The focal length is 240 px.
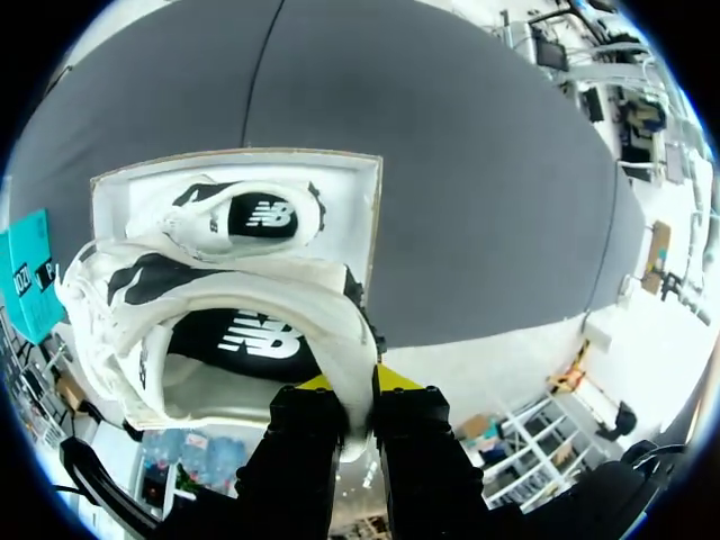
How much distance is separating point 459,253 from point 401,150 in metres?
0.202

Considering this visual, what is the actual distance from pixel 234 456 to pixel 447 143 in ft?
7.822

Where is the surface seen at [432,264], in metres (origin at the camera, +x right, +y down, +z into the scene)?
(0.121, -0.019, 0.387)

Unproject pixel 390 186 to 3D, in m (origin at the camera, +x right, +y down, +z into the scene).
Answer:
(0.044, -0.130, 0.323)

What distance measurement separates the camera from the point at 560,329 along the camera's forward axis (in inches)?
85.59

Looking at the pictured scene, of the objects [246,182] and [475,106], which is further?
[475,106]

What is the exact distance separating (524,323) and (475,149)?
471 millimetres

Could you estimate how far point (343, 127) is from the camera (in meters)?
0.278

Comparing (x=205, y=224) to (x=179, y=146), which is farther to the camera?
(x=179, y=146)

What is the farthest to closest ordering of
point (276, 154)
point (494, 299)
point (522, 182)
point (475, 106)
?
point (494, 299)
point (522, 182)
point (475, 106)
point (276, 154)

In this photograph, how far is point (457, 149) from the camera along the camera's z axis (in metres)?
0.319

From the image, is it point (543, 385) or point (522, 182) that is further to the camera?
point (543, 385)

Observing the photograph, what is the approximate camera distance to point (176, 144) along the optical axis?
0.225 m

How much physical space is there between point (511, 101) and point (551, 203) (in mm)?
254

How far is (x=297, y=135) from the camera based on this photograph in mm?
269

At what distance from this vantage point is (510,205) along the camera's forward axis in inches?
14.96

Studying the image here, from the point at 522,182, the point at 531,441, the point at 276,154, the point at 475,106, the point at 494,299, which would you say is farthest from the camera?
the point at 531,441

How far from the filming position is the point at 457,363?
71.15 inches

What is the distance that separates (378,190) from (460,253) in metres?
0.236

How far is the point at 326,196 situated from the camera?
0.997 feet

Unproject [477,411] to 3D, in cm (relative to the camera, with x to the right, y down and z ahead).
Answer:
(138.9, 160.1, 224.3)

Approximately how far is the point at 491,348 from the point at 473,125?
208.4 centimetres

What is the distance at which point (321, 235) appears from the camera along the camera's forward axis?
0.322 metres
